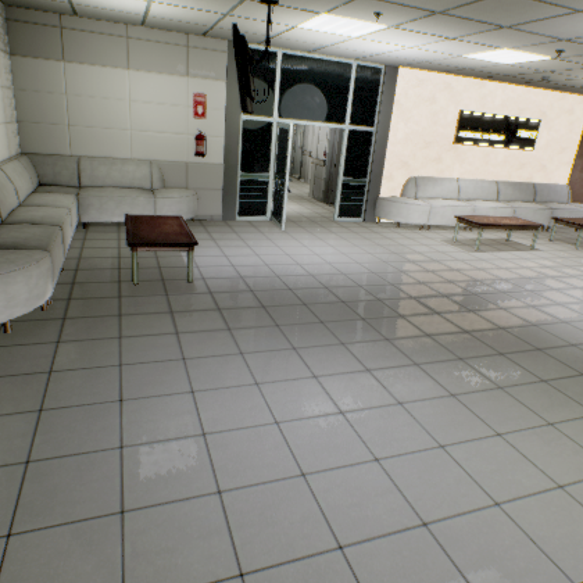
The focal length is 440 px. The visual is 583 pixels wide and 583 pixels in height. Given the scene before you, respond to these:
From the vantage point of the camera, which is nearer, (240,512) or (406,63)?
(240,512)

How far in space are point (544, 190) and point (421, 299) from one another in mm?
8055

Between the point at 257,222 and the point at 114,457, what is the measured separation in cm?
694

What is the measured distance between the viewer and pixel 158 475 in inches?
101

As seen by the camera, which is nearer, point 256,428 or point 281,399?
point 256,428

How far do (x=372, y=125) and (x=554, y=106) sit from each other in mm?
5061

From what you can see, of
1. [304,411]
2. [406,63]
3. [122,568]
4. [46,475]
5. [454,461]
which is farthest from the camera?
[406,63]

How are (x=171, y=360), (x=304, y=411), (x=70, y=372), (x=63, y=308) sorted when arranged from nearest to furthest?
(x=304, y=411), (x=70, y=372), (x=171, y=360), (x=63, y=308)

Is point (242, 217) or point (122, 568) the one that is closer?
point (122, 568)

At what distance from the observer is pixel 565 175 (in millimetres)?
11845

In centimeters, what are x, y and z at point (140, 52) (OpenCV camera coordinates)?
(-259, -413, 757)

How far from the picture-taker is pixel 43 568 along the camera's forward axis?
199 cm

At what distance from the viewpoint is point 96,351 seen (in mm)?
3768

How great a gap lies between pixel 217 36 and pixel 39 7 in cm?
272

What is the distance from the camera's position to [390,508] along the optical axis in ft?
8.11

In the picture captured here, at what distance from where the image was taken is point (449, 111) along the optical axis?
32.7 ft

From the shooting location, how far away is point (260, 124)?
8.72 meters

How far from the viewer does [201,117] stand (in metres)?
8.28

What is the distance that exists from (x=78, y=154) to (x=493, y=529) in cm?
815

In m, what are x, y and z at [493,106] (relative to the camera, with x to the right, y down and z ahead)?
(4.73, -4.35, 10.31)

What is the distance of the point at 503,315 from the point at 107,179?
264 inches

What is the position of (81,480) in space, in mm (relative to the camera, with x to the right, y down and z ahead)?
(-1156, 1039, 2468)

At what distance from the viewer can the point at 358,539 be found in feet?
7.45
